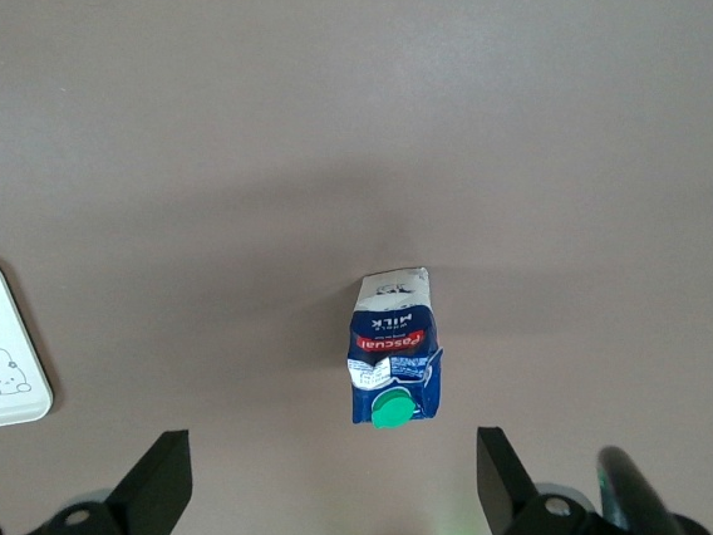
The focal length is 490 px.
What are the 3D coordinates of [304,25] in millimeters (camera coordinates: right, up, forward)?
(-51, 239, 474)

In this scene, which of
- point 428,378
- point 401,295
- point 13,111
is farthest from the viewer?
point 13,111

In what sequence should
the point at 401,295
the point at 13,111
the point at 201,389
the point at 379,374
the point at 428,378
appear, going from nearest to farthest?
1. the point at 379,374
2. the point at 428,378
3. the point at 401,295
4. the point at 13,111
5. the point at 201,389

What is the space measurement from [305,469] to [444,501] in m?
0.190

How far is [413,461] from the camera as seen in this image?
628 millimetres

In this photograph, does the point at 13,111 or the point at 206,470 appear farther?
the point at 206,470

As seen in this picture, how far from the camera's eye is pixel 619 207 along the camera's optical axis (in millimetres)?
515

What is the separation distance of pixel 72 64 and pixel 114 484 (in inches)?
20.75

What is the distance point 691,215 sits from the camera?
51.3cm

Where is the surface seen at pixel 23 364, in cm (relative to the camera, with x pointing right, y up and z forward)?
(-41.2, -12.0, 60.5)

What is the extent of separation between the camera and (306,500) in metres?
0.655

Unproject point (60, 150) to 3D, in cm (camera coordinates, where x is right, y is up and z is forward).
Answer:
(-31.9, 12.7, 52.4)

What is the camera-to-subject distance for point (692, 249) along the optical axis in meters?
0.524

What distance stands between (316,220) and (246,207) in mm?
78

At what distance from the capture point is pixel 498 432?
14.0 cm

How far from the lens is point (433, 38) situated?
47.2 centimetres

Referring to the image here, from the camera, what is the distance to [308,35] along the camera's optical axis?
47.7 cm

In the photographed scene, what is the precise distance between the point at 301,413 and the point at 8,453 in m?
0.401

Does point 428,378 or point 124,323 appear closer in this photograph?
point 428,378

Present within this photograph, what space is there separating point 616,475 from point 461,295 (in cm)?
44.2

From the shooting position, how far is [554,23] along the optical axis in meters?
0.462

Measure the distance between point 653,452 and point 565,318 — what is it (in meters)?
0.228

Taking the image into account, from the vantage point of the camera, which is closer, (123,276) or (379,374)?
(379,374)
